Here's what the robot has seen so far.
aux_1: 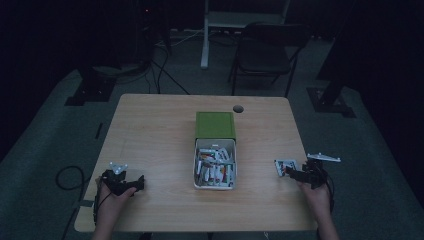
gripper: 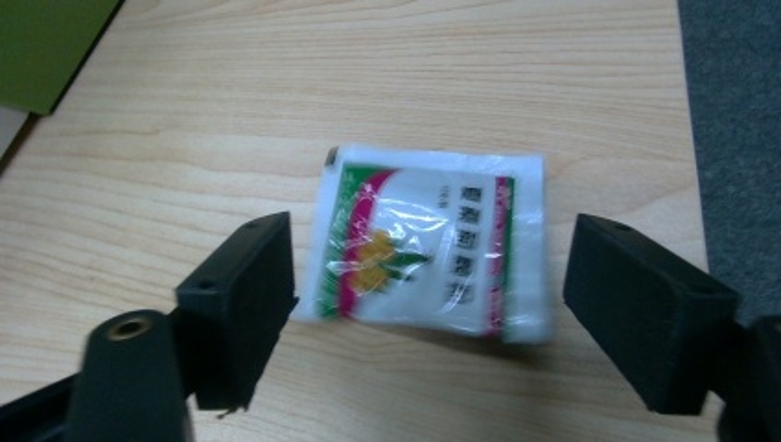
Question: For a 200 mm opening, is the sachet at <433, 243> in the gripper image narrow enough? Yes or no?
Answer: Yes

